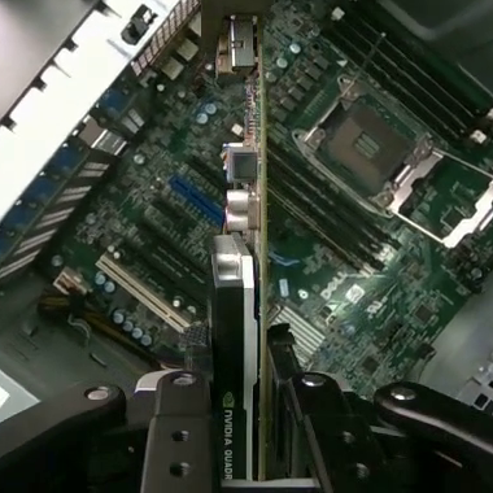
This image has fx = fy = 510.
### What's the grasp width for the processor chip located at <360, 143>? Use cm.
4.7

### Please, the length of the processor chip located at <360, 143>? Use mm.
67

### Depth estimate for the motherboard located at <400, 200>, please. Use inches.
15.4

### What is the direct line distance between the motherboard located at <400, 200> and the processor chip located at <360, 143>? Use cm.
5.4

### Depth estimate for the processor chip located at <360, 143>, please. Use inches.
15.8

